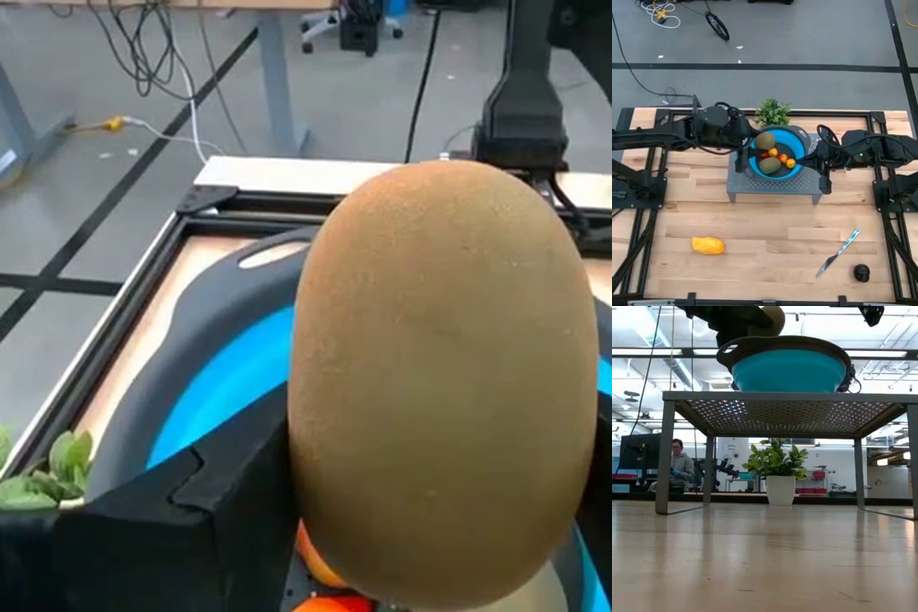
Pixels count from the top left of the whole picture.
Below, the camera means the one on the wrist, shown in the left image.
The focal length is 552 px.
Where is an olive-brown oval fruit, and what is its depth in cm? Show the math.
Position in the image: (442, 378)
Edge pixels: (290, 382), (596, 390)
Span in pixels = √((596 − 290)² + (390 − 382)²) = 306 px
Physical span ≈ 4.2 cm
Depth = focal length × physical span ÷ span in pixels = 552 × 4.2 ÷ 306 = 7.6 cm
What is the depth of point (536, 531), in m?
0.075
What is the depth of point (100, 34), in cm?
355.8
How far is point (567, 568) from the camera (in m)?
0.187
